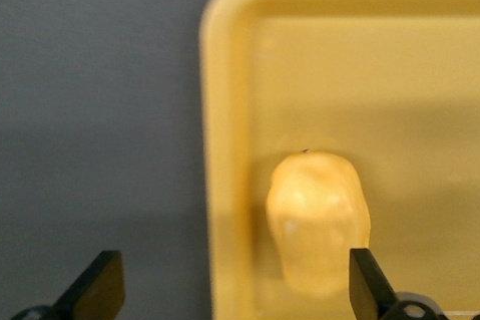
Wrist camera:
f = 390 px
If the robot shifts sideways to the camera's left, does it go away from or toward the potato near (318, 219)?
A. away from
B. toward

A.

If the robot turns its camera a little to the right, does the tray near (440, 82) move toward the middle of the view?
A. no
B. yes

B.

